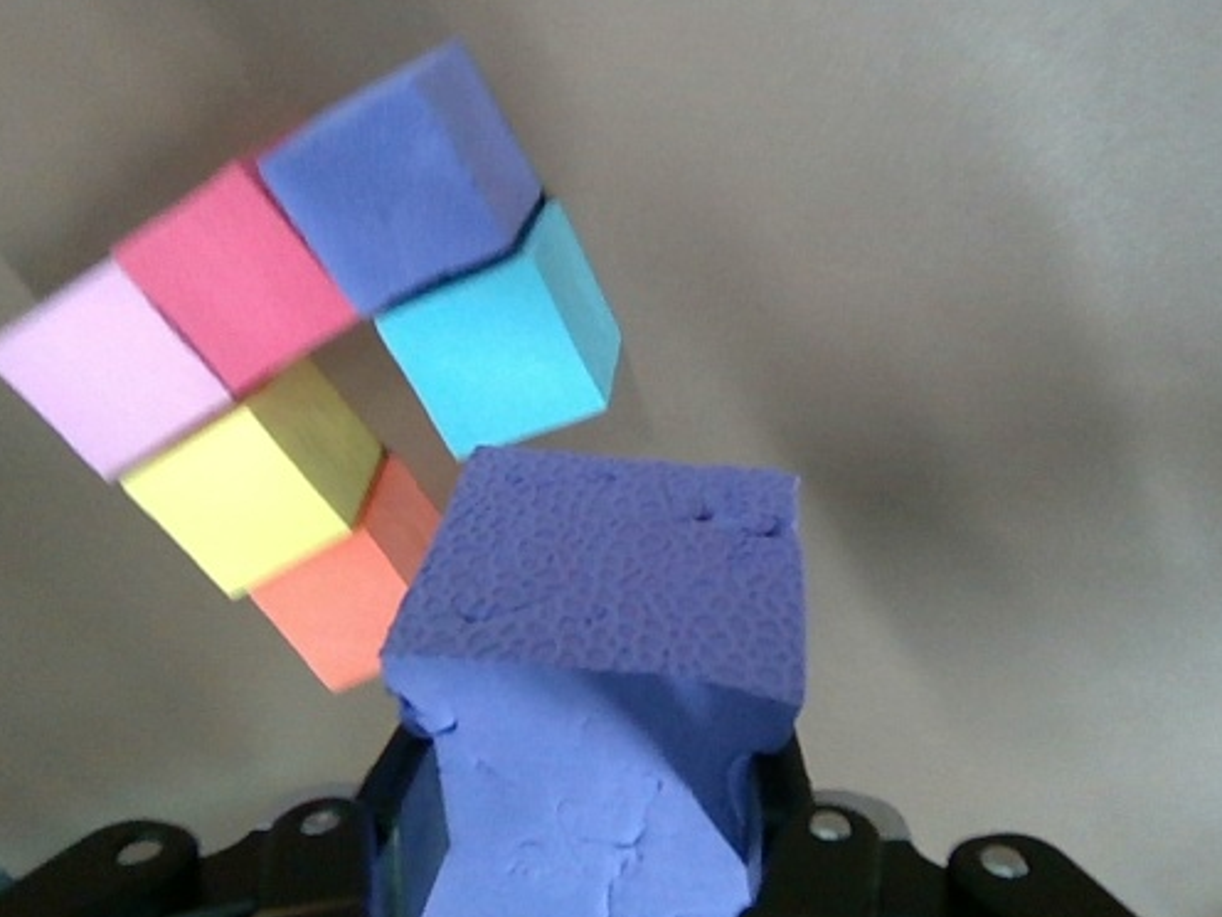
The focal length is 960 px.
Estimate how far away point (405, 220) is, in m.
0.298
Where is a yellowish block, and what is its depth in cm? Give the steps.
Location: (262, 489)
Edge pixels: (178, 543), (362, 423)
Apparent size = √((362 − 178)² + (543 − 423)²) = 220 px
True size ≈ 8.3 cm
Depth = focal length × true size ÷ apparent size = 960 × 8.3 ÷ 220 = 36.2 cm
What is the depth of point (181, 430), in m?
0.340
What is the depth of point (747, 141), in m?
0.338
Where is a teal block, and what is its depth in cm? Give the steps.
Location: (508, 351)
Edge pixels: (422, 399), (601, 290)
Apparent size = √((601 − 422)² + (399 − 290)²) = 210 px
True size ≈ 7.7 cm
Depth = focal length × true size ÷ apparent size = 960 × 7.7 ÷ 210 = 35.2 cm
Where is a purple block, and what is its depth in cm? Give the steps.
Location: (92, 358)
Edge pixels: (42, 302), (166, 442)
Apparent size = √((166 − 42)² + (442 − 302)²) = 187 px
True size ≈ 6.1 cm
Depth = focal length × true size ÷ apparent size = 960 × 6.1 ÷ 187 = 31.3 cm
